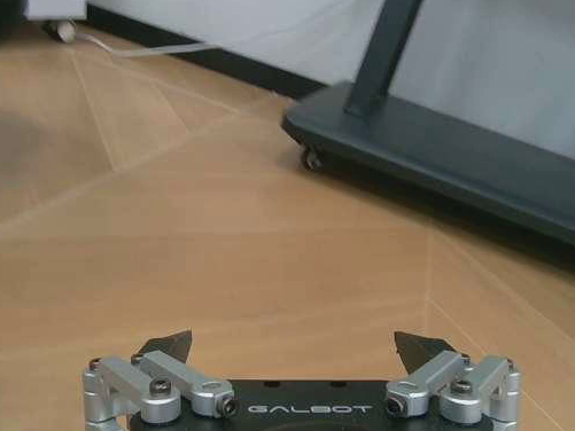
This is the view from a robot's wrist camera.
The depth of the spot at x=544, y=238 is 74.9cm.
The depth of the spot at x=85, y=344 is 31.8cm.
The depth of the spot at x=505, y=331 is 48.3cm.
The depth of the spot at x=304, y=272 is 47.7cm.
